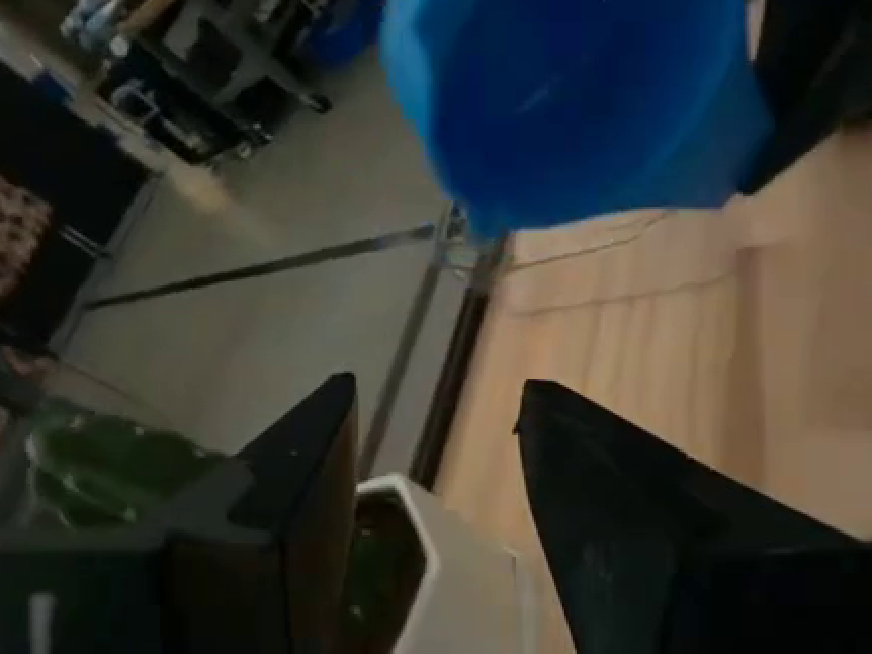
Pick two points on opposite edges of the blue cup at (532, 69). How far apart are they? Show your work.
Actual size ≈ 8.7 cm
Edge pixels: (393, 86), (745, 45)
Size in pixels = √((745 − 393)² + (86 − 45)²) = 354 px
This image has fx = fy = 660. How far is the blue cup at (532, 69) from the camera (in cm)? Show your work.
Distance = focal length × actual size ÷ size in pixels = 660 × 8.7 ÷ 354 = 16.2 cm
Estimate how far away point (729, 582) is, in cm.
5.3
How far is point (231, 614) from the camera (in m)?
0.043
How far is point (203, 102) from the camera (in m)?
3.990
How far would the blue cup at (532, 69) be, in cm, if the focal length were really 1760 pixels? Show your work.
Distance = focal length × actual size ÷ size in pixels = 1760 × 8.7 ÷ 354 = 43.3 cm
